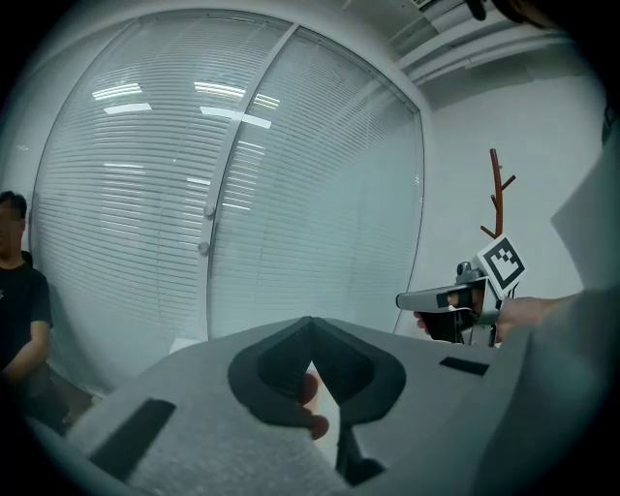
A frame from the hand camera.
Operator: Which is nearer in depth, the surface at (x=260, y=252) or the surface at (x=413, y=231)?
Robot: the surface at (x=260, y=252)
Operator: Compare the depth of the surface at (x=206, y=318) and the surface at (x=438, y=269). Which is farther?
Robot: the surface at (x=438, y=269)
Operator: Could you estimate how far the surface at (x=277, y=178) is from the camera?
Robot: around 453 millimetres
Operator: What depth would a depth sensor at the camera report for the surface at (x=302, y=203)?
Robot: around 500 millimetres
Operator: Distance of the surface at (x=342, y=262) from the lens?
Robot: around 599 millimetres
